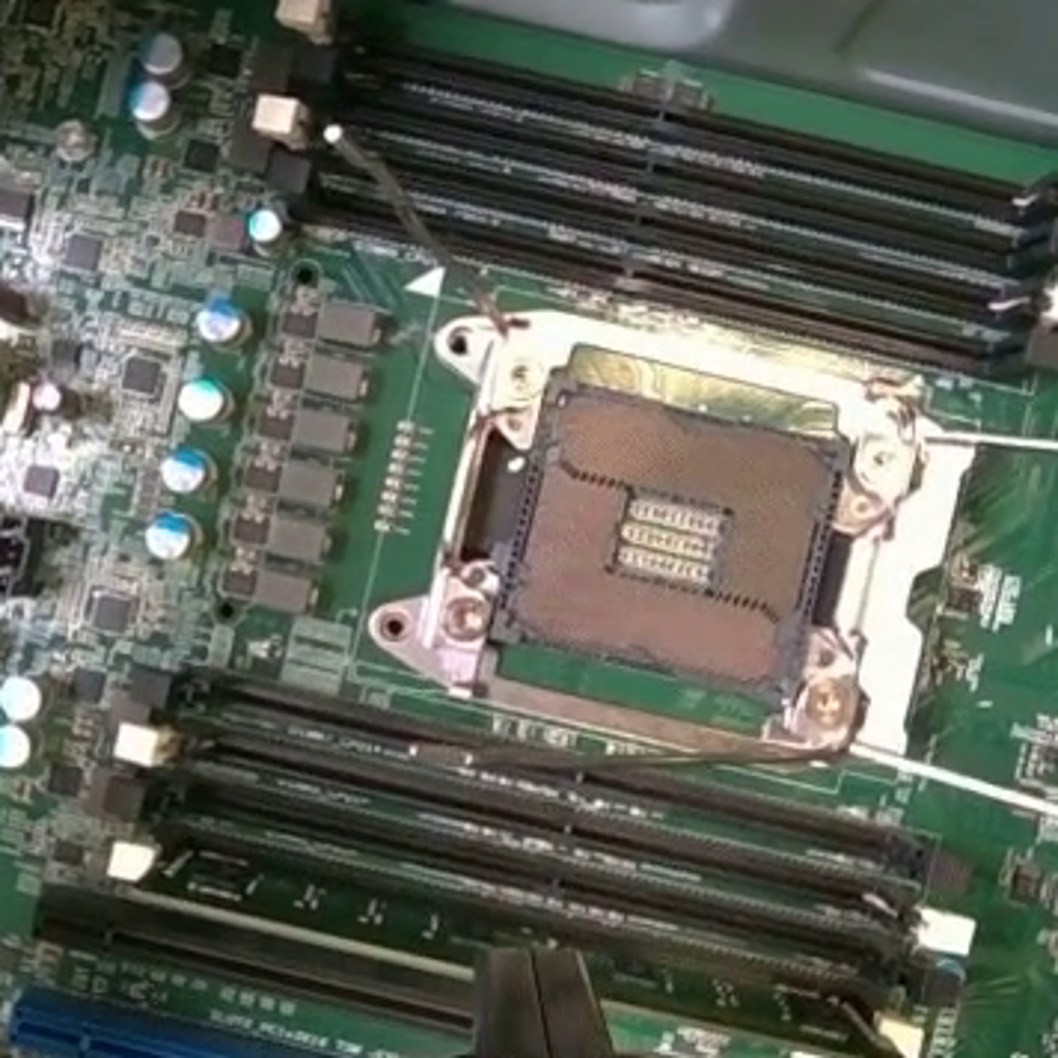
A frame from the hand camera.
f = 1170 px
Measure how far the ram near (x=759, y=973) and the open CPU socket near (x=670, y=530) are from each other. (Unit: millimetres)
Around 86mm, point to point.
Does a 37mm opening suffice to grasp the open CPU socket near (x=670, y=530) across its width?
no
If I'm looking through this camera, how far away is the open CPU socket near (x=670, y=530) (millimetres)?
The open CPU socket near (x=670, y=530) sits about 227mm away.
